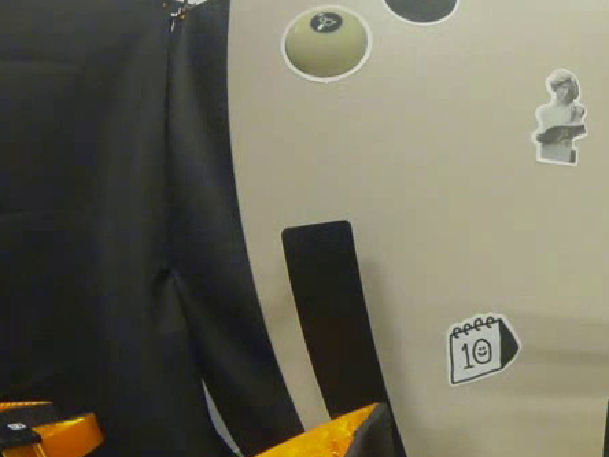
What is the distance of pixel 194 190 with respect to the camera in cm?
71.4

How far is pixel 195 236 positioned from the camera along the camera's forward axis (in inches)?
28.39

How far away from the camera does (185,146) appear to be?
72.0 centimetres

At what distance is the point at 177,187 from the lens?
0.733 m
